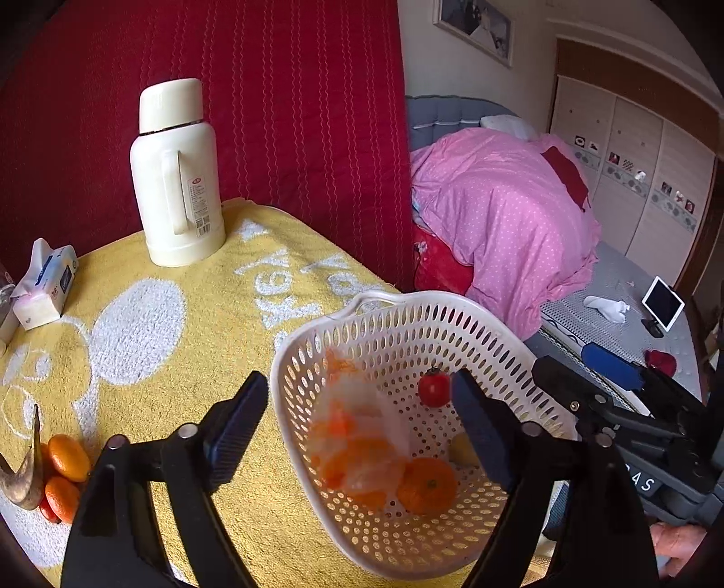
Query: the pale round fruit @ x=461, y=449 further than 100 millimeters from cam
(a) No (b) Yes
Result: (b)
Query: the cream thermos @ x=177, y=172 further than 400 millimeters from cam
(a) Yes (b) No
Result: (b)
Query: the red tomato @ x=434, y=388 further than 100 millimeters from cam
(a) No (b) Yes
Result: (b)
